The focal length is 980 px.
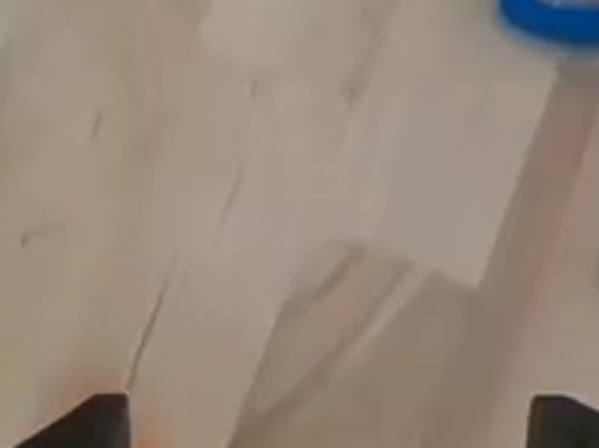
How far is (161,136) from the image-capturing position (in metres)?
0.253

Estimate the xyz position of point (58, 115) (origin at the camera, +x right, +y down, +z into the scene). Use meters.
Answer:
(-0.062, -0.028, 0.251)

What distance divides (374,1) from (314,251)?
0.068 metres

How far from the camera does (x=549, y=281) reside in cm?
25.7

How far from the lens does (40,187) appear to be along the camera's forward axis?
0.248 m

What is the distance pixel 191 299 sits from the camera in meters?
0.248

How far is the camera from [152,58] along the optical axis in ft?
0.836

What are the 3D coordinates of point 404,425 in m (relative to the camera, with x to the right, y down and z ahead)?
(0.026, 0.052, 0.250)

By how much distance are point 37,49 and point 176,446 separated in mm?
108

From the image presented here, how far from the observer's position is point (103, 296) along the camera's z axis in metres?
0.246

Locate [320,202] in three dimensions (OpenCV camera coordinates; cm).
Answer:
(0.5, -0.5, 25.4)

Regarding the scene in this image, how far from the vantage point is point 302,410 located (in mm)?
247

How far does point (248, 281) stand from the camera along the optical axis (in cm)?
25.0

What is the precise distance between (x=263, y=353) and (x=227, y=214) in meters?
0.037

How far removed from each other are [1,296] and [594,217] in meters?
0.155

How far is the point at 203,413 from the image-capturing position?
9.65 inches
